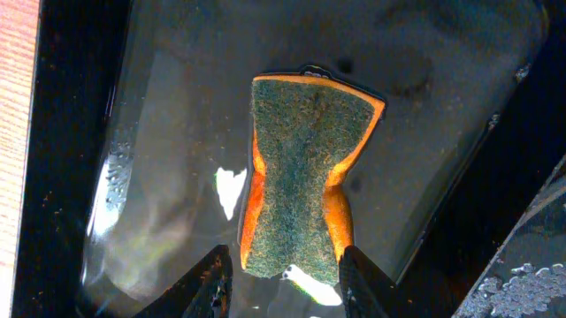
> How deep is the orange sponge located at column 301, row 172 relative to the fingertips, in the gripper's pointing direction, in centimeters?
3 cm.
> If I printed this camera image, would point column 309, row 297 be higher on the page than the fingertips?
No.
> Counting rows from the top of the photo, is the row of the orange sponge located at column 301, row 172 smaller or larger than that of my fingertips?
Smaller.
